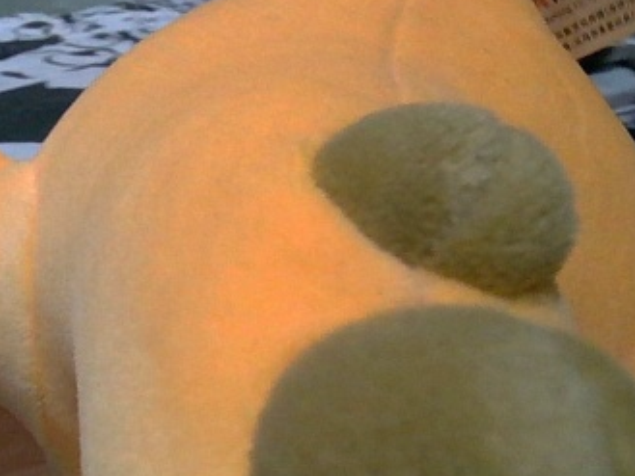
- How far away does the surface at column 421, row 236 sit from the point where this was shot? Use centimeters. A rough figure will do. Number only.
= 7
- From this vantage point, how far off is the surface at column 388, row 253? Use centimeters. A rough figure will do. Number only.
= 7
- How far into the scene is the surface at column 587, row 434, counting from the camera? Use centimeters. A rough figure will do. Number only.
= 6
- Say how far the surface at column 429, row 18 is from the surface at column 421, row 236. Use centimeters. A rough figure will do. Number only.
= 8
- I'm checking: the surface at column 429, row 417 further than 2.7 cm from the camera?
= yes
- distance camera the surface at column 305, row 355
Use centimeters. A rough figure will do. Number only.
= 6
